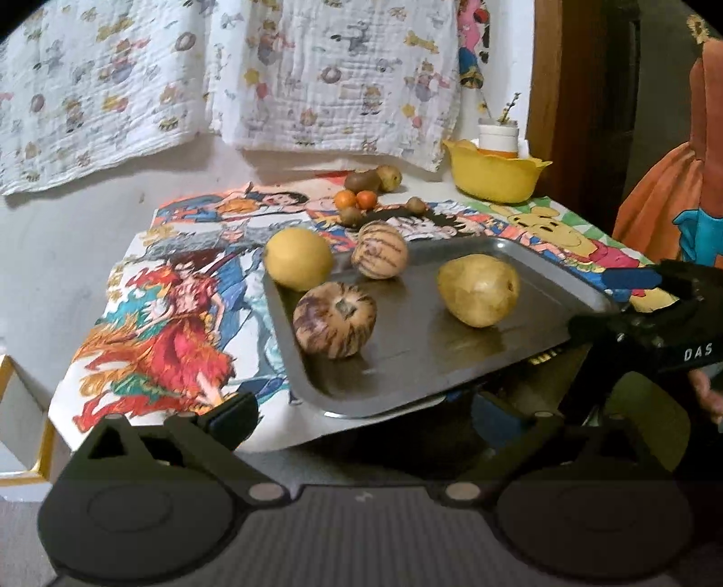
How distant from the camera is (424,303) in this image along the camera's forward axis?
288mm

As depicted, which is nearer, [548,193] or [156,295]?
[156,295]

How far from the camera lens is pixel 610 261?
415 millimetres

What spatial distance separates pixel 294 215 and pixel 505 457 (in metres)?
0.449

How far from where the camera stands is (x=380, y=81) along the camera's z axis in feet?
1.673

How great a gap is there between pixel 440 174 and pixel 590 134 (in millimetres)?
397

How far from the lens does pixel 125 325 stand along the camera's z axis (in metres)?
0.242

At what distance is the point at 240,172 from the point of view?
542 mm

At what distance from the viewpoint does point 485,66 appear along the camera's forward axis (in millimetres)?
564

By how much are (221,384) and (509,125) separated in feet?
2.033

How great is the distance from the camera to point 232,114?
16.65 inches

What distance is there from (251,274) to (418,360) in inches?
7.24

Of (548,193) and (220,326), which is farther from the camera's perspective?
(548,193)

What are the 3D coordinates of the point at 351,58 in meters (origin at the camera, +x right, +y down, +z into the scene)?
(-0.023, -0.450, 0.467)

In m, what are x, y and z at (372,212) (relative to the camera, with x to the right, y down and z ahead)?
(0.011, -0.151, 0.492)

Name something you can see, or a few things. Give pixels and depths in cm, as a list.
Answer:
- yellow plastic bowl (495,174): 53.2 cm
- cartoon-printed tablecloth (172,325): 24.7 cm
- round yellow fruit (298,264): 26.9 cm
- yellow pear (478,289): 23.2 cm
- grey rectangular metal tray (407,352): 23.3 cm

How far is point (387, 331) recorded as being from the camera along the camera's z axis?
0.252m
